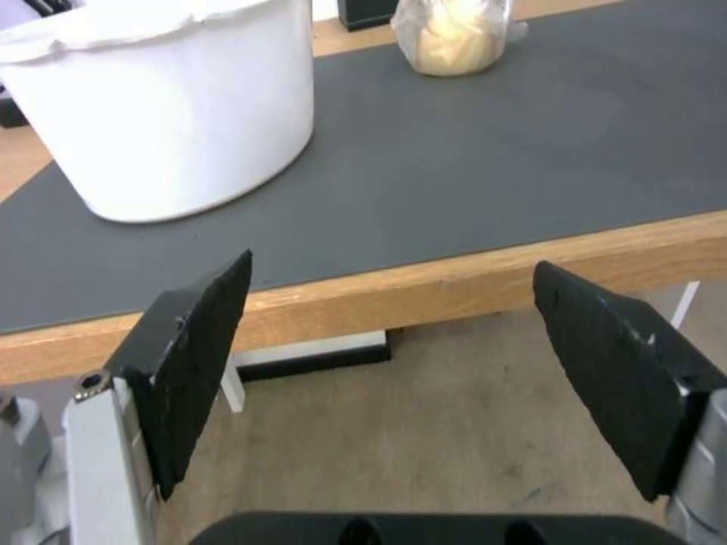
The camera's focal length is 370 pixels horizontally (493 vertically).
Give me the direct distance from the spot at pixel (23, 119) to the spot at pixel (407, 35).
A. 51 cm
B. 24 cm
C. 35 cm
A
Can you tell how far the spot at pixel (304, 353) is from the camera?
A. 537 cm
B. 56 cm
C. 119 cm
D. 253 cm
C
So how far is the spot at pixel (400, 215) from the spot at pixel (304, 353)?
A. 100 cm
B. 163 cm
A
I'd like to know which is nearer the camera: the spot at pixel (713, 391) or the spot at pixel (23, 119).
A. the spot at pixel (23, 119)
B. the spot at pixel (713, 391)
B
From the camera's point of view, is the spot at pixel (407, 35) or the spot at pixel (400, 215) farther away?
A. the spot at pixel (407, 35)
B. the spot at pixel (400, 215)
A
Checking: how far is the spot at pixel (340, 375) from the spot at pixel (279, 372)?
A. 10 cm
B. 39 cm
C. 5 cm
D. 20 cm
D
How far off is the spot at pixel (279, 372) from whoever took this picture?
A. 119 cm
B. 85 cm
A
